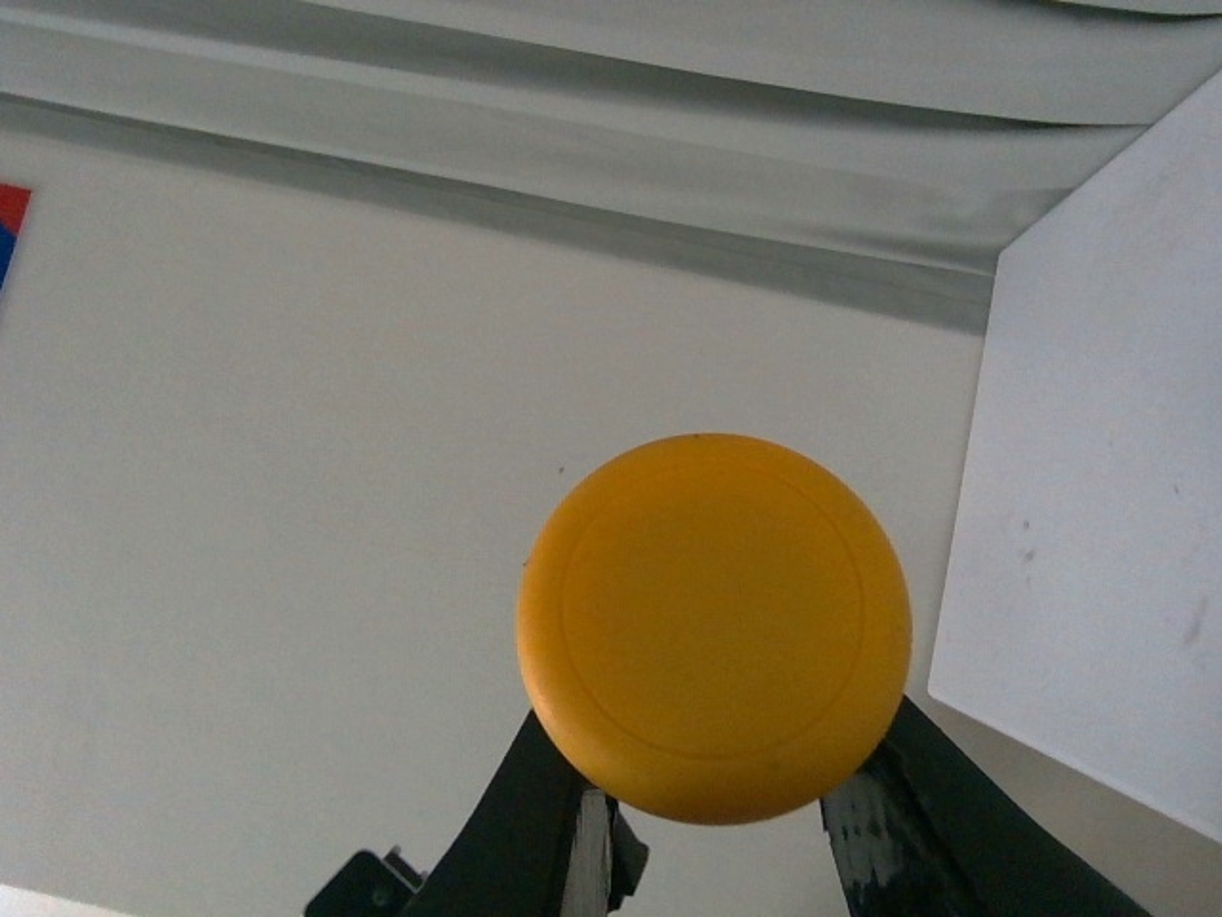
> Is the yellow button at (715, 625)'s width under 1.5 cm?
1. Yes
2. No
2
